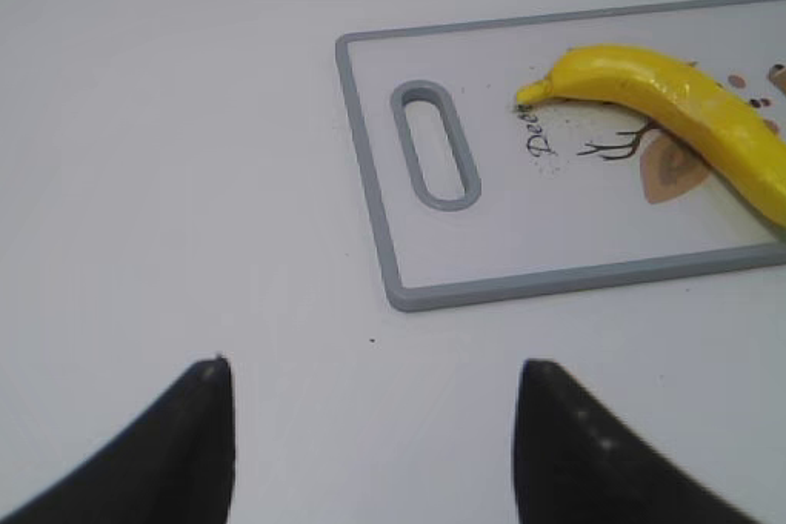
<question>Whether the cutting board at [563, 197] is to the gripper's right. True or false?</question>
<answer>true</answer>
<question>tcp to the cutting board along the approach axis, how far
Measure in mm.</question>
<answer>314</answer>
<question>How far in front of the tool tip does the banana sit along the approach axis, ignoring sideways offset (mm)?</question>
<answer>361</answer>
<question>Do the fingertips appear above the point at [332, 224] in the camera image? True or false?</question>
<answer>false</answer>
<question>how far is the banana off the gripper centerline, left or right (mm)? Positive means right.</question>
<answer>166</answer>
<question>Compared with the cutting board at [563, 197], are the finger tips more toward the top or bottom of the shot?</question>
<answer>bottom</answer>
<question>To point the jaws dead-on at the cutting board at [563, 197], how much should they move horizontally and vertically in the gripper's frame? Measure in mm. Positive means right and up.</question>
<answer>(113, -70)</answer>
